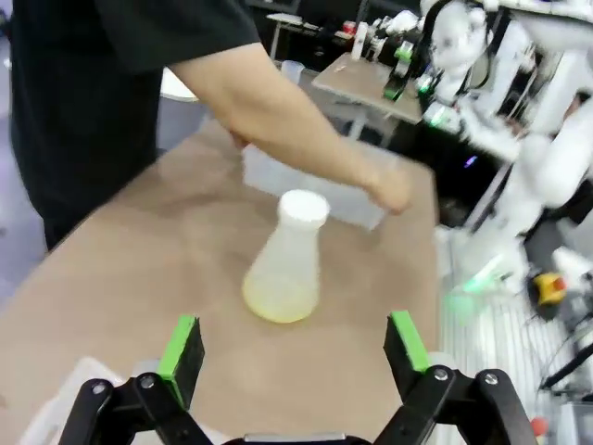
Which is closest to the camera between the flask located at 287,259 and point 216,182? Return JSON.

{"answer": "flask located at 287,259"}

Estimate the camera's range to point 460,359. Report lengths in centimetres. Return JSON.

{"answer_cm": 59.4}

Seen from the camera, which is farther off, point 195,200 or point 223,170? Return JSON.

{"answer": "point 223,170"}

